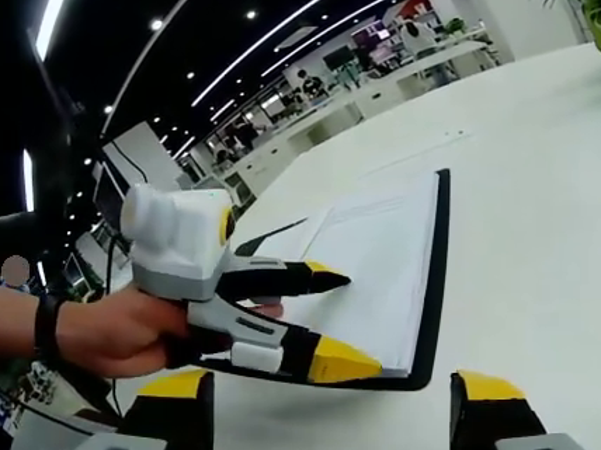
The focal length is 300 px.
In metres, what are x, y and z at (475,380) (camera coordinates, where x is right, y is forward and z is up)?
(0.059, 0.078, -0.052)

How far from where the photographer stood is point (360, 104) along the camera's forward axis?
232.3 cm

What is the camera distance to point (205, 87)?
515.4 centimetres

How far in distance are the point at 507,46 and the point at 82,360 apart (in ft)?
9.856

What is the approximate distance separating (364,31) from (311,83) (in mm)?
1488

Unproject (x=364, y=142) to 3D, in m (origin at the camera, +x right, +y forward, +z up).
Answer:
(0.178, 0.810, 0.238)

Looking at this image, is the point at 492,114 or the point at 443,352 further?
the point at 492,114

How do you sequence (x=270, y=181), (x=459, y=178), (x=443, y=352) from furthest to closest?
(x=270, y=181), (x=459, y=178), (x=443, y=352)

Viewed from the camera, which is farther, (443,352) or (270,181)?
(270,181)

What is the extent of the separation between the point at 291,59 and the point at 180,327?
252.01 inches

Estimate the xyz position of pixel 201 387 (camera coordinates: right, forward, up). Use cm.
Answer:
(-3.5, 8.6, -5.4)

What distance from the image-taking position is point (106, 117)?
11.795 feet

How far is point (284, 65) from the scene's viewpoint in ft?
18.097

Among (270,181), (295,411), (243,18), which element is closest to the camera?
(295,411)

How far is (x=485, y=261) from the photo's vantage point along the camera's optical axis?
214 millimetres

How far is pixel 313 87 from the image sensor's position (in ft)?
17.473

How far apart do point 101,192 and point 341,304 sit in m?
0.762

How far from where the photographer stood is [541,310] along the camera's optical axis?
144mm

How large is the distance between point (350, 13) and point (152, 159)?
498.9cm

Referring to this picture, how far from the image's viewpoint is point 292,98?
17.852 ft

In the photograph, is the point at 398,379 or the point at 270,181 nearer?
the point at 398,379

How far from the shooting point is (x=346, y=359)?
171mm

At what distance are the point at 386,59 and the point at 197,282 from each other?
4.989 meters
